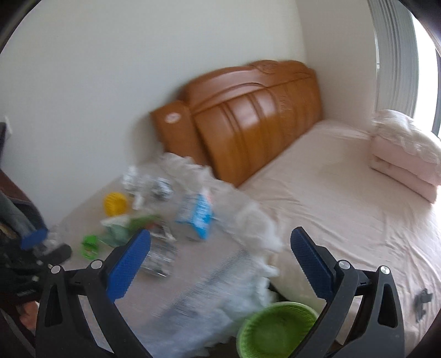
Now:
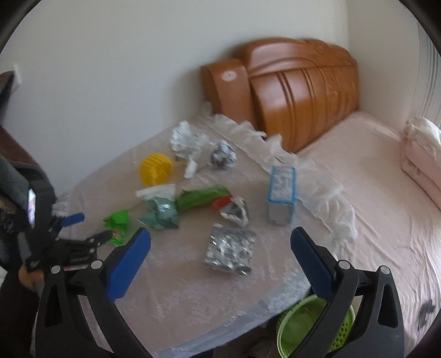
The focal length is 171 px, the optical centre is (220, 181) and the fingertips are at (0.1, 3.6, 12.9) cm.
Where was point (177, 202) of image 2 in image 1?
[128, 228]
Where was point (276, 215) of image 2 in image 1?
[187, 233]
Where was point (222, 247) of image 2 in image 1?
[153, 257]
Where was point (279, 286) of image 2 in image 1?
[191, 288]
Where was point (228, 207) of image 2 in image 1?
[156, 229]
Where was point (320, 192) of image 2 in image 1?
[235, 210]
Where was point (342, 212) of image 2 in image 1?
[255, 226]
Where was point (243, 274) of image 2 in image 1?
[164, 276]
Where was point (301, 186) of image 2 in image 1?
[219, 208]
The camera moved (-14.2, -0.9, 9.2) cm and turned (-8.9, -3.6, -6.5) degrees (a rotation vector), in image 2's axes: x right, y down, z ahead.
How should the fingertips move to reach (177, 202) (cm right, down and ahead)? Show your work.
Match in image 1: (128, 228)
Lens distortion: too large to triangulate
Estimated depth ≈ 31.9 cm
Right of the camera ≈ -8.2 cm
Down from the camera ≈ 4.0 cm
From the fingertips = (right, down, depth) - fingertips = (-8.2, 4.0, 31.9) - (0.1, 3.6, 12.9) = (-8.3, 0.4, 19.0) cm
Between the fingers? no
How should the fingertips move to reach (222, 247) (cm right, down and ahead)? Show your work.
Match in image 1: (153, 257)
Lens distortion: too large to triangulate
Estimated depth ≈ 26.7 cm
Right of the camera ≈ 0.3 cm
Down from the camera ≈ 10.8 cm
From the fingertips = (right, down, depth) - fingertips = (0.3, 10.8, 26.7) - (0.1, 3.6, 12.9) = (0.2, 7.2, 13.8) cm
Between the fingers? no
